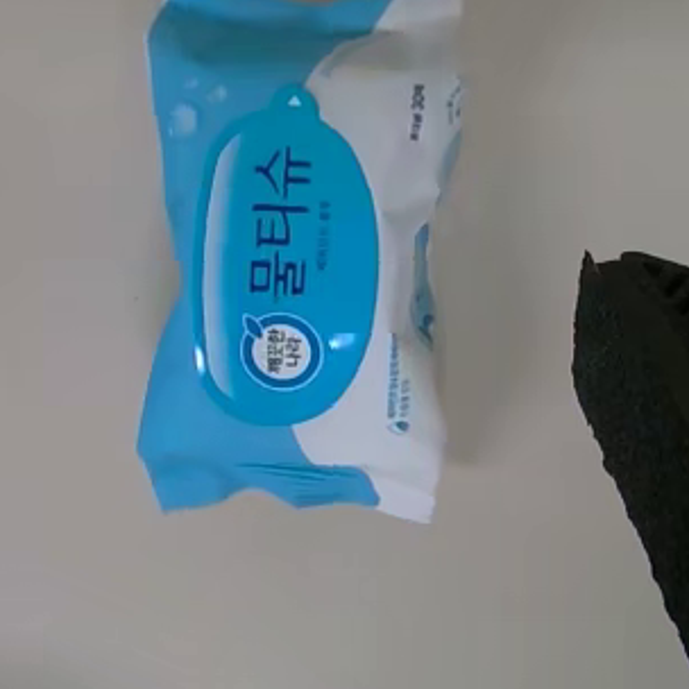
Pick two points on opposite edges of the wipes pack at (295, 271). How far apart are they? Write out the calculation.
Real size ≈ 13.6 cm
Endpoints: (286, 498), (307, 5)
Size in pixels = √((307 − 286)² + (498 − 5)²) = 493 px
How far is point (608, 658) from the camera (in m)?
0.276
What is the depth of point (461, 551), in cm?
27.7
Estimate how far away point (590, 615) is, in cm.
27.6
